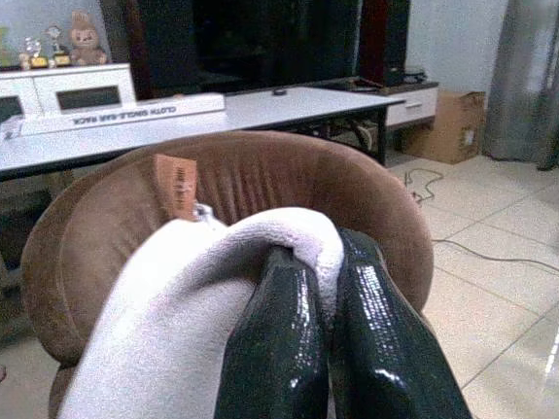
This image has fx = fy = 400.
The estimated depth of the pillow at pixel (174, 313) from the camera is 9.6 centimetres.
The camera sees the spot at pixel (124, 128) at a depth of 126.7 centimetres.
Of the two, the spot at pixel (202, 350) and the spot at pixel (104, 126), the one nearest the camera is the spot at pixel (202, 350).
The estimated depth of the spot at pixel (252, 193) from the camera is 98.6 centimetres.
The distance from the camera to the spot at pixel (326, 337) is 7.0 centimetres.
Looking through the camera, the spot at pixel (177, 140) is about 102.2 centimetres away.
